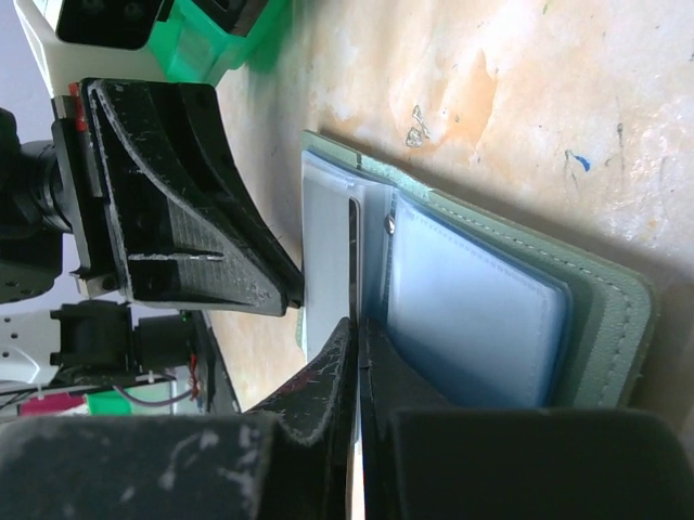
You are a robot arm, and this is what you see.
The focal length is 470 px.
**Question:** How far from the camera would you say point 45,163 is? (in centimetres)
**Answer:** 25.1 centimetres

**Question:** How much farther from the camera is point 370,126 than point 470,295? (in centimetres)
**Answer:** 5.5 centimetres

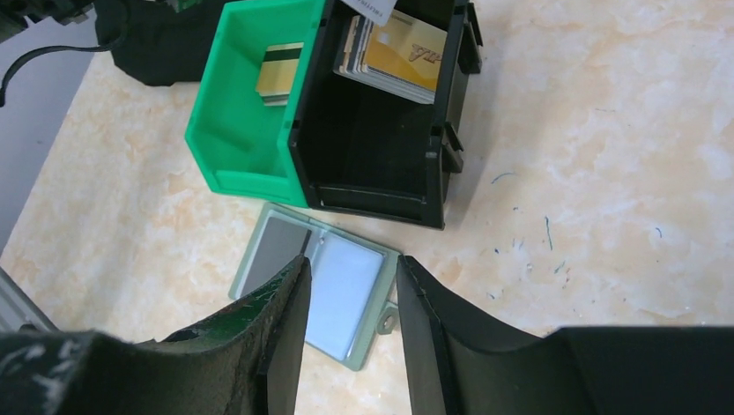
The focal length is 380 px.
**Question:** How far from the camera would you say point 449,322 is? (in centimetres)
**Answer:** 8.1 centimetres

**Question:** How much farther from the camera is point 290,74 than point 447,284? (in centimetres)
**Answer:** 8.7 centimetres

